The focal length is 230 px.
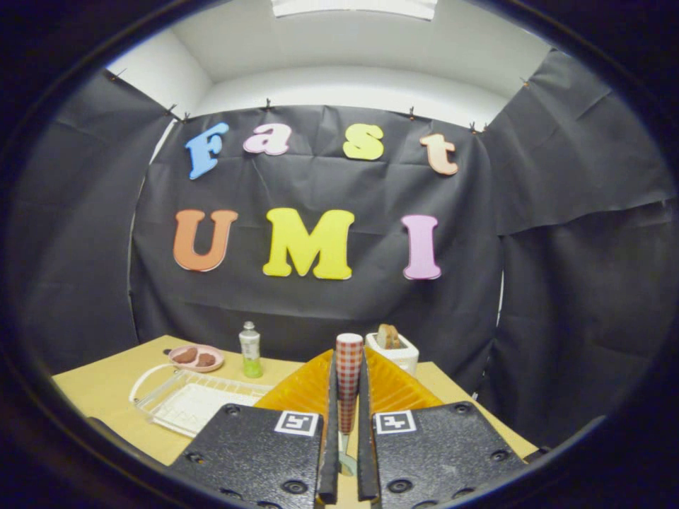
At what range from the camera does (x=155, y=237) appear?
775mm

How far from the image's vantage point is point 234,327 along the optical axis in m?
0.81

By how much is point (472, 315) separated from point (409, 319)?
305 mm

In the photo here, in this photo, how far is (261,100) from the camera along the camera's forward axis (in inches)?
37.20

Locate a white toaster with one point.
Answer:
[395, 352]

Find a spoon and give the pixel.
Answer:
[348,374]

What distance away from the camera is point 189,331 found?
771mm

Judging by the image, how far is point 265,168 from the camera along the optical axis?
0.89 metres

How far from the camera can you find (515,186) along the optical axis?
743 millimetres

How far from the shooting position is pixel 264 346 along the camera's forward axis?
0.81m

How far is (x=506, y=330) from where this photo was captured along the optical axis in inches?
29.67

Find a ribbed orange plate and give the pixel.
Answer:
[308,389]

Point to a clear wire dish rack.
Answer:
(188, 403)

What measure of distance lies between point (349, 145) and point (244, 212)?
1.909 feet

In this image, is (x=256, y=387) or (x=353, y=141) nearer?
(x=256, y=387)

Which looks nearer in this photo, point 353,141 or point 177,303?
point 177,303

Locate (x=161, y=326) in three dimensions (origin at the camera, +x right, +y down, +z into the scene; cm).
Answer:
(-81.6, 36.7, 74.0)

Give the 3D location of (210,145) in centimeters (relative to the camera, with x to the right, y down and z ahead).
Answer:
(-64.5, -61.9, 86.6)

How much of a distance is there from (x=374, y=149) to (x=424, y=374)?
109.9 cm

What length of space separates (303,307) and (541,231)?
101.0 centimetres

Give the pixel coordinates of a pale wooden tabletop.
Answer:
(102, 385)

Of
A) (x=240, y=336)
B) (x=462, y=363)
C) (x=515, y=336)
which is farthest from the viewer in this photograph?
(x=462, y=363)
